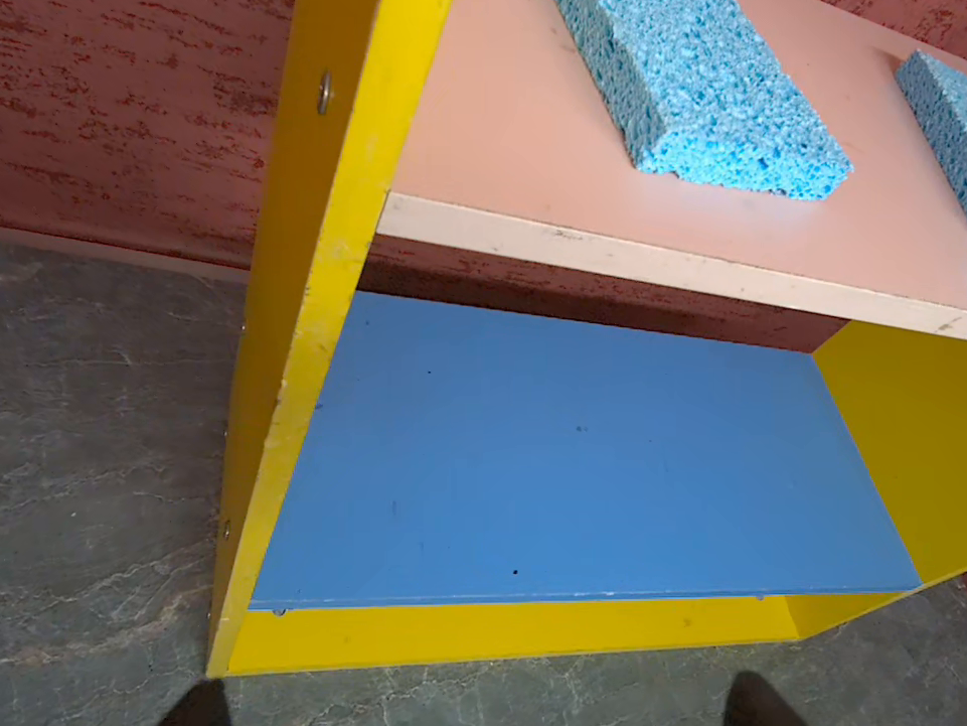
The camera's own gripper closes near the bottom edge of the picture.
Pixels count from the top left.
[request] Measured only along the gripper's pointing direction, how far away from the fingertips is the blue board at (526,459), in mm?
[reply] 305mm.
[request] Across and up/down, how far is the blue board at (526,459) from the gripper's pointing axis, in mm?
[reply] Right 38mm, then down 189mm.
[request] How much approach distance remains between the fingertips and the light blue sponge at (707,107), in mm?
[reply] 142mm.
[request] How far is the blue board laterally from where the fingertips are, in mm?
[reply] Right 38mm.
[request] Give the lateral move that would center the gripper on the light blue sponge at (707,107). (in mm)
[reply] Right 70mm.
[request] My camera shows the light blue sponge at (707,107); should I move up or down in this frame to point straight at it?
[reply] Up.
